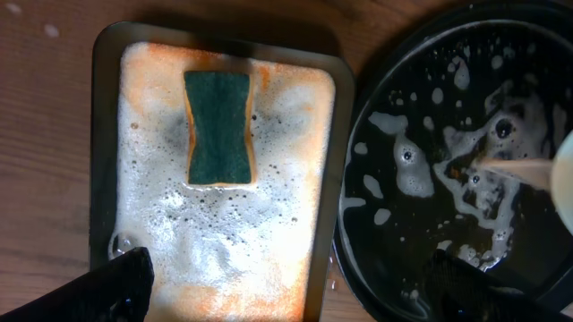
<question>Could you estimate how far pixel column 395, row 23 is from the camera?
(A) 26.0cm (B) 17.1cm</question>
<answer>A</answer>
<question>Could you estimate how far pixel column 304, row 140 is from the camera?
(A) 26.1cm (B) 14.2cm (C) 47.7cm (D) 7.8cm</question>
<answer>A</answer>
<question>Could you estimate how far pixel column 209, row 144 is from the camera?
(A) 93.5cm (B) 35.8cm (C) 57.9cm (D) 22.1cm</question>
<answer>D</answer>
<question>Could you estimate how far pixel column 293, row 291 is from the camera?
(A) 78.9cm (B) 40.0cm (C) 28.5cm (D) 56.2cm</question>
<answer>C</answer>
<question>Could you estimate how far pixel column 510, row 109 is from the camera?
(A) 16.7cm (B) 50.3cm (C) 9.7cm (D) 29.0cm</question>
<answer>D</answer>
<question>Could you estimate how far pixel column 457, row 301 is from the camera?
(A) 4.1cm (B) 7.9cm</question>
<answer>B</answer>
